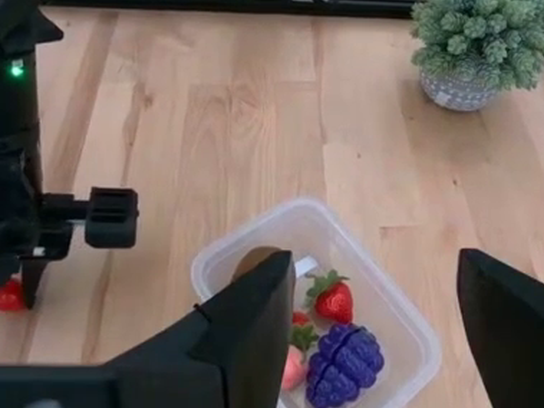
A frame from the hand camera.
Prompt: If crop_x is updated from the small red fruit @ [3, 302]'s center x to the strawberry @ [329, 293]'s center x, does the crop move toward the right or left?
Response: right

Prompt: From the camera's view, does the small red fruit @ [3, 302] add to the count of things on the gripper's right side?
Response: no

